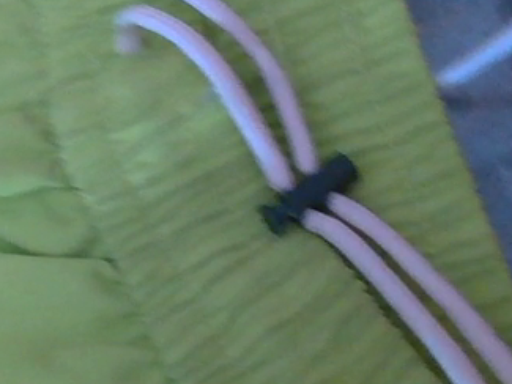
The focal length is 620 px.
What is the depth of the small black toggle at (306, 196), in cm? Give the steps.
Physical span ≈ 2.4 cm
Endpoints: (266, 226), (353, 163)
Span in the image = sqrt((353 - 266)^2 + (226 - 163)^2) = 107 px
Distance from the camera = focal length * physical span / span in the image = 620 * 2.4 / 107 = 13.9 cm
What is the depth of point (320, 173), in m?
0.141
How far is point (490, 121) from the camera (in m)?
0.152
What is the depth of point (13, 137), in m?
0.161
